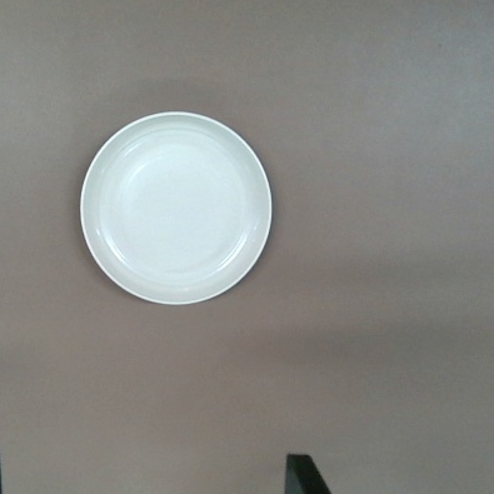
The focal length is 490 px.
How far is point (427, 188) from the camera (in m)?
0.524
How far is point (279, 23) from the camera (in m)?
0.482
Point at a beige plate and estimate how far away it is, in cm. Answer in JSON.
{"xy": [176, 208], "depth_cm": 52.1}
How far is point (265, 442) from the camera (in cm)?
59.8
